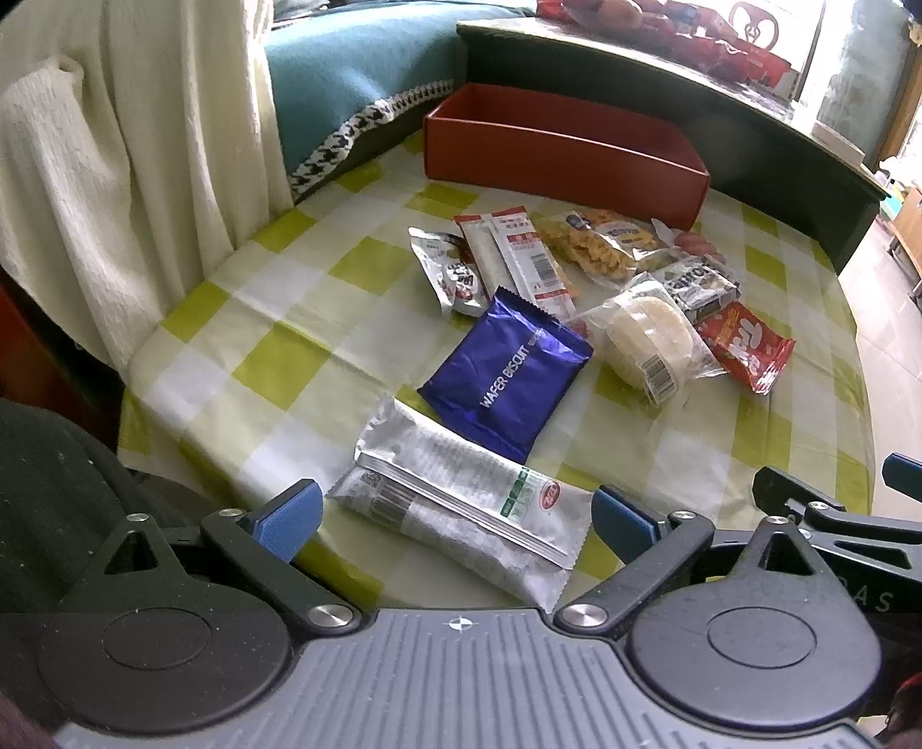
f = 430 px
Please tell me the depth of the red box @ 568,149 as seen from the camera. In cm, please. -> approximately 35.0 cm
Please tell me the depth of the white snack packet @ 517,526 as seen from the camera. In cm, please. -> approximately 21.9 cm
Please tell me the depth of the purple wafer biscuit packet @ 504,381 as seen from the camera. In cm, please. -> approximately 26.4 cm
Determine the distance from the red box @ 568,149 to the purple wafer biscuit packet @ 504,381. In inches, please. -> approximately 9.7 in
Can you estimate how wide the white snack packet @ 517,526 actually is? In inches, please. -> approximately 2.4 in
